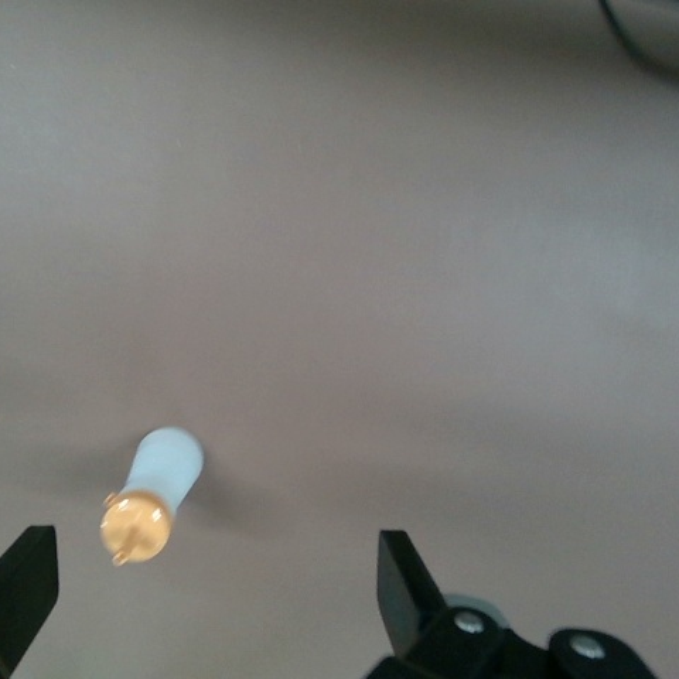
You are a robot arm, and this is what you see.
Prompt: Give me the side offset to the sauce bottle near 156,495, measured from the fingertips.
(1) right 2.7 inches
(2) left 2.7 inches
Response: (2)

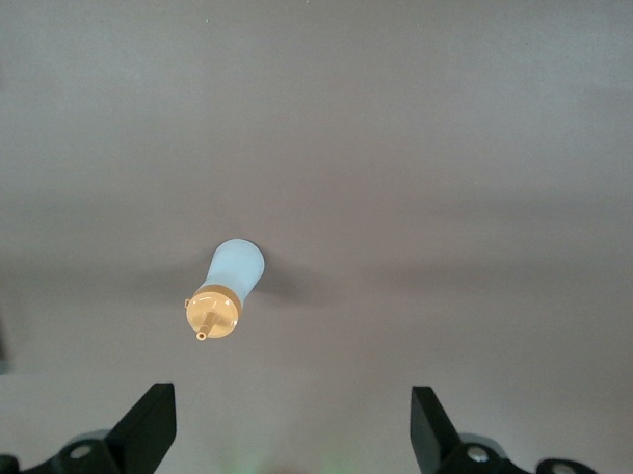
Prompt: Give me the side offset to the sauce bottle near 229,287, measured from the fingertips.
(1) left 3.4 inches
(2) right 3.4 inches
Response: (1)

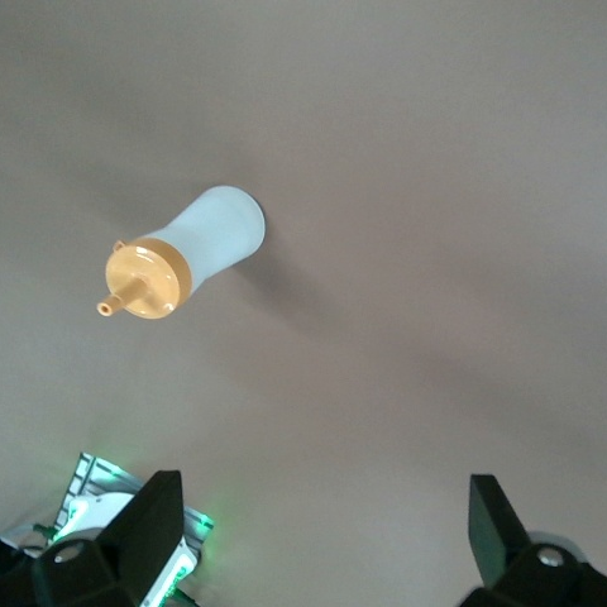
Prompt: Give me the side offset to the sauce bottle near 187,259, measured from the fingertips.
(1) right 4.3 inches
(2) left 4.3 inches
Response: (2)

